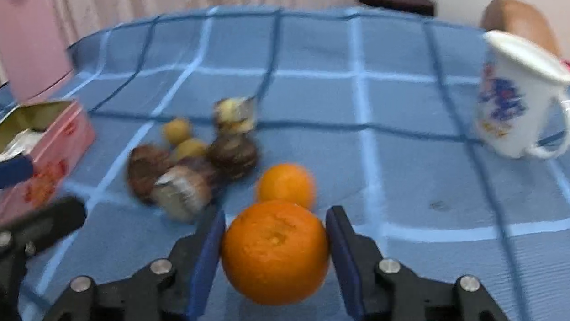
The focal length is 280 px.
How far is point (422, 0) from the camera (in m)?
1.631
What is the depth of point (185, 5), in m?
1.163
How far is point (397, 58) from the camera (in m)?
0.311
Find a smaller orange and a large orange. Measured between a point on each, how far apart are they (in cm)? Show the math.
Smaller orange: pixel (285, 185), depth ≈ 15.9 cm
Large orange: pixel (275, 251), depth ≈ 9.7 cm
Difference across the image ≈ 1.6 cm
Depth difference = 15.9 - 9.7 = 6.2 cm
Straight-line distance = √(difference across the image² + depth difference²) = √(1.6² + 6.2²) = 6.4 cm
